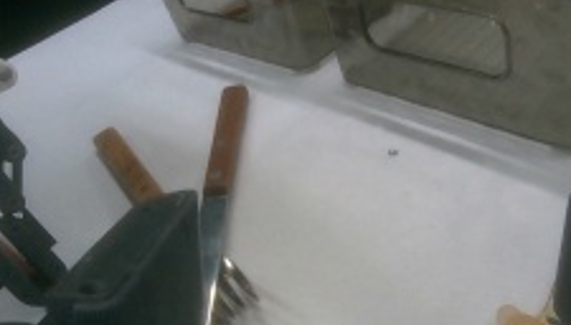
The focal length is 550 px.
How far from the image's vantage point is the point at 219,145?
30.2 cm

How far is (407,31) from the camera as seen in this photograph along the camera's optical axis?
0.866 feet

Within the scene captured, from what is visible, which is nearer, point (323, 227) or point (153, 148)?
point (323, 227)

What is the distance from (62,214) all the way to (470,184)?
0.723 ft

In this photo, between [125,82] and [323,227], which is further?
[125,82]

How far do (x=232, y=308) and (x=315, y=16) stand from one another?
0.626ft

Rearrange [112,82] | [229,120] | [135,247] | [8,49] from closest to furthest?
[135,247] → [229,120] → [112,82] → [8,49]

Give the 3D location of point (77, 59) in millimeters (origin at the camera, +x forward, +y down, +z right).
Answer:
(476, -85, -171)

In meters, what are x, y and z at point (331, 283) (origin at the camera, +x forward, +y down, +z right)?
(0.222, 0.049, 0.019)

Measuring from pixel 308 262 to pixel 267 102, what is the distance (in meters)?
0.135

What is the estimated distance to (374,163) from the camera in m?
0.269

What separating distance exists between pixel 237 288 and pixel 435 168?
105mm

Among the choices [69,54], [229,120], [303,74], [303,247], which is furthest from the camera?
[69,54]

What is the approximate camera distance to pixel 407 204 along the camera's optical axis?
24.2cm

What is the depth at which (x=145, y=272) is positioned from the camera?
0.074 m

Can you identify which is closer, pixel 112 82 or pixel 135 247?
pixel 135 247

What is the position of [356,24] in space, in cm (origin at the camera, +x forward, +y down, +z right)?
(28.9, -7.2, 3.8)

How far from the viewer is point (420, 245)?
22.3cm

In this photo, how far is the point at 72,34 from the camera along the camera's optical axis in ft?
1.727

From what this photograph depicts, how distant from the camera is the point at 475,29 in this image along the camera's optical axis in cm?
23.5

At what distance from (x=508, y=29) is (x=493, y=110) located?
4.6 cm

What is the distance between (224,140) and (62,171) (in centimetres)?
11.4

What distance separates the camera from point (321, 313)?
21.3cm
